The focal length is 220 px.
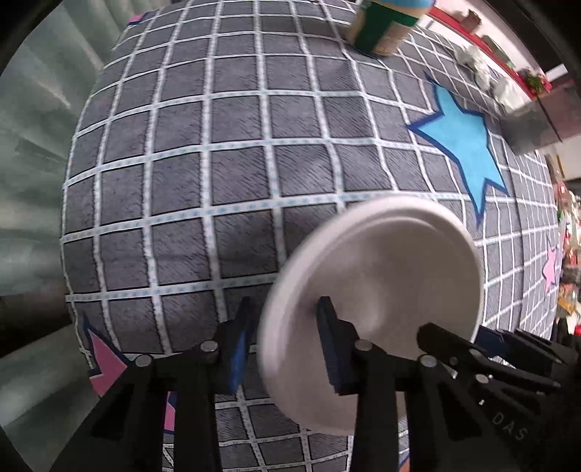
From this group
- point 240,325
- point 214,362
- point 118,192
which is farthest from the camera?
point 118,192

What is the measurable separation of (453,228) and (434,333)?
0.066 meters

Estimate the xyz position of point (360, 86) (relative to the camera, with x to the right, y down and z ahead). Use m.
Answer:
(0.062, -0.136, 0.147)

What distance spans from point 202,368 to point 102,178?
0.151 meters

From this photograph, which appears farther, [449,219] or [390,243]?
[390,243]

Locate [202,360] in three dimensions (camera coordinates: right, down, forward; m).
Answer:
(-0.031, 0.041, 0.070)

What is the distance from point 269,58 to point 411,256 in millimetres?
189

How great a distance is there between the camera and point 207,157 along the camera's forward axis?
13.1cm

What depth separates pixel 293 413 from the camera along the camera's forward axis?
0.291 feet

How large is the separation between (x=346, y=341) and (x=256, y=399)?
10.3 centimetres

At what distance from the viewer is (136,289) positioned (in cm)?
12.2

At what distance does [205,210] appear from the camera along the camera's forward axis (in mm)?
131

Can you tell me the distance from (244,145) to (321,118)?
60 millimetres

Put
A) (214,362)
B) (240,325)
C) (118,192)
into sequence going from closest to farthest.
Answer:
(214,362) < (240,325) < (118,192)

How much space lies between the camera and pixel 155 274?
125mm

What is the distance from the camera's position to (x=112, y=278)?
4.67 inches

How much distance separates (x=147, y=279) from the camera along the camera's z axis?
0.406 feet

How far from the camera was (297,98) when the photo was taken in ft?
0.458

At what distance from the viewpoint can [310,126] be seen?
0.141 m

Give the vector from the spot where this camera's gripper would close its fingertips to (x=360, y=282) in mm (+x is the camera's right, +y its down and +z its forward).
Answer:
(48, -11, 9)

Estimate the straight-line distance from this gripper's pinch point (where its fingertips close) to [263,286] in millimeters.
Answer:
19

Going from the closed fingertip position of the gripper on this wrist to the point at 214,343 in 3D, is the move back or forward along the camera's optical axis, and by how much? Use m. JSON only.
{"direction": "back", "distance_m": 0.051}

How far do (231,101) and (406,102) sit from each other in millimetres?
155

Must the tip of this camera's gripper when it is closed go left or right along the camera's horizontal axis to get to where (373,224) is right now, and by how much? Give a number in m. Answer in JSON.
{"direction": "right", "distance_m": 0.045}

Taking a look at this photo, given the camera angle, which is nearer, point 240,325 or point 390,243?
point 240,325

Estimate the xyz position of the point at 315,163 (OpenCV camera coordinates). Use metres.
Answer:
(0.018, -0.055, 0.142)

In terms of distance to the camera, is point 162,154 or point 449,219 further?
point 162,154
